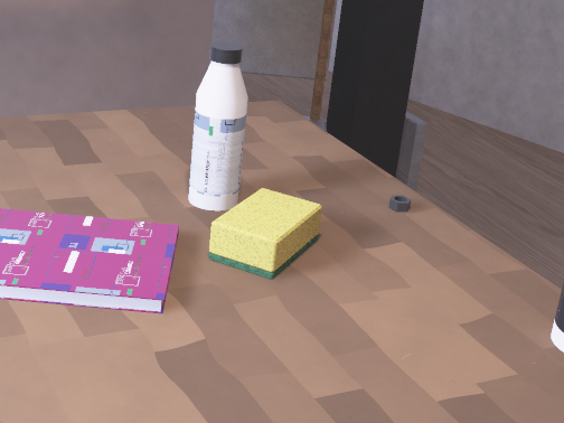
The depth at point (50, 43) is 1.38 meters.
Point (520, 350) sits 0.78 meters from the camera.
The bottle near (218, 131) sits 0.93 meters from the camera.
The camera is separated from point (128, 237) by 0.86 meters.
Depth comparison of the nut near (400, 203) and the sponge near (264, 233): the farther is the nut.
The distance from the camera to point (301, 212) is 0.89 meters.
